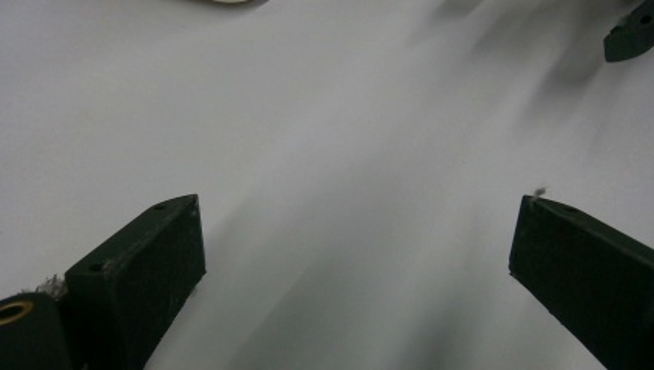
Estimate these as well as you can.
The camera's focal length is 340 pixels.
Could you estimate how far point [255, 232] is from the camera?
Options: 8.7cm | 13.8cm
13.8cm

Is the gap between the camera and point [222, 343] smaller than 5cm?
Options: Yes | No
No

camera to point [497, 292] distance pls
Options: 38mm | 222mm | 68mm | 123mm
123mm

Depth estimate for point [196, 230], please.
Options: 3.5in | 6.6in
3.5in

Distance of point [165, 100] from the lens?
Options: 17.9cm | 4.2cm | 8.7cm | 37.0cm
17.9cm

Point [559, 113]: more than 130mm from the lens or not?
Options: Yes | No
Yes

